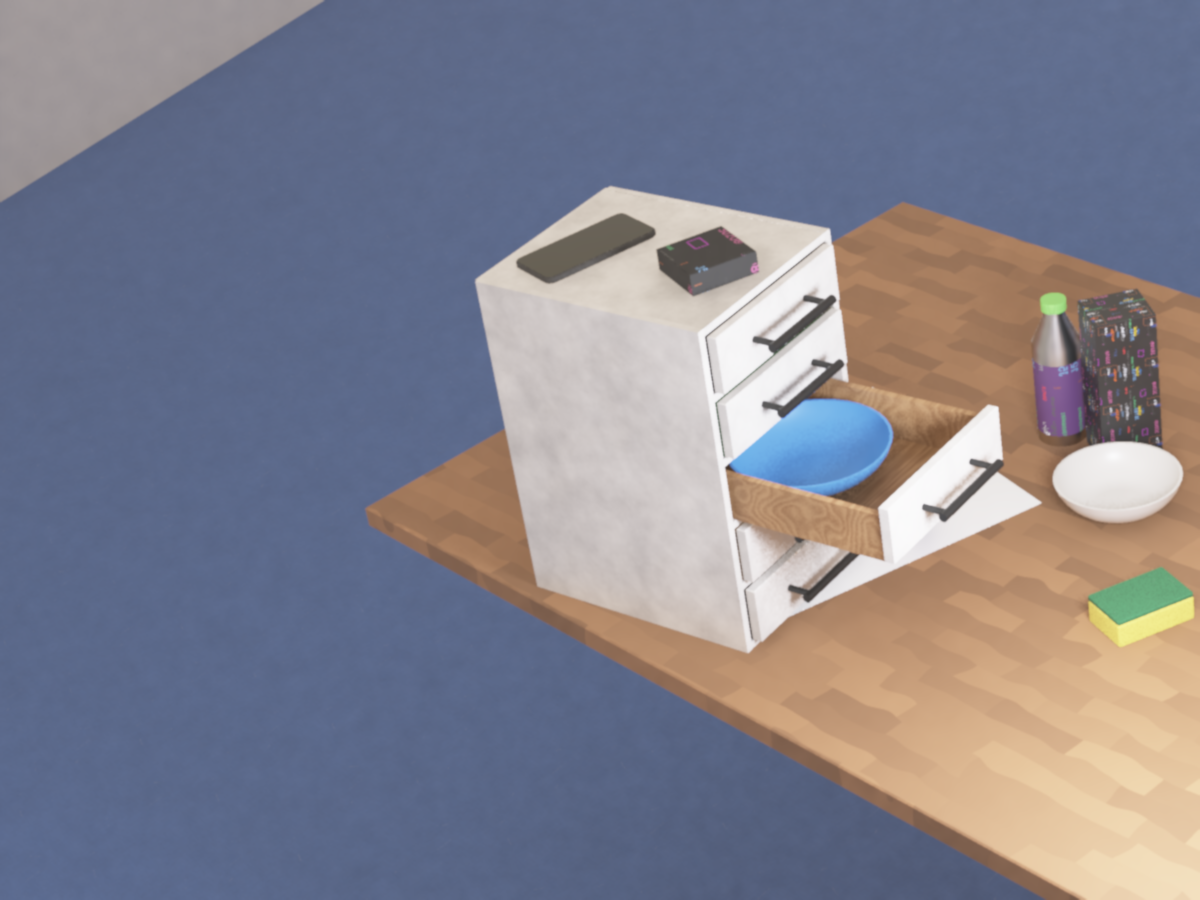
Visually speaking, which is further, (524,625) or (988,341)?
(524,625)

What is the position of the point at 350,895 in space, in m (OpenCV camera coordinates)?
(-0.383, 0.684, 3.956)

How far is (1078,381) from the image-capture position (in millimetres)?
3105

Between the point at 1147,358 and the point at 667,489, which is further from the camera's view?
the point at 1147,358

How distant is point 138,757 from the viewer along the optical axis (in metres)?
4.348

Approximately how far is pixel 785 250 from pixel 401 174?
138.39 inches

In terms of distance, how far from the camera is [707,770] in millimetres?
4080

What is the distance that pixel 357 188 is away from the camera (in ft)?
20.302

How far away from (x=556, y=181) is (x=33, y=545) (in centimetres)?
166.1

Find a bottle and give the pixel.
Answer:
(1058,375)

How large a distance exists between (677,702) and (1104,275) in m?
1.141

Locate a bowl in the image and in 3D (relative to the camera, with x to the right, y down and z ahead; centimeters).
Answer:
(1118, 481), at (61.4, 3.7, 304.8)

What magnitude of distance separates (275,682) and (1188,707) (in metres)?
2.150

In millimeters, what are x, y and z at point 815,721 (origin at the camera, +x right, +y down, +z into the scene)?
(231, 291, 2757)

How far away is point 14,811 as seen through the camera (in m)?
4.273

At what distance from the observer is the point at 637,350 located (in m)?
2.741

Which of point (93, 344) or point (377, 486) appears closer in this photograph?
point (377, 486)

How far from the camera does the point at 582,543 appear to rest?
2.966m

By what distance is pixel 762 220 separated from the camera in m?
2.869
